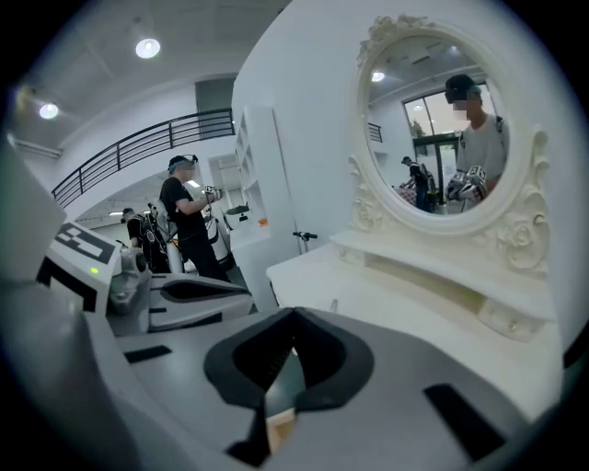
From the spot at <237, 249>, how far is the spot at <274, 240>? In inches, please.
12.5 in

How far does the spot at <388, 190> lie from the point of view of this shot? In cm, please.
41.4 cm

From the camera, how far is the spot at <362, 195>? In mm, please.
511 mm

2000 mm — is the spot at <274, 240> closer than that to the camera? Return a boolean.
true

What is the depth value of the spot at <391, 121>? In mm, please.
327 mm

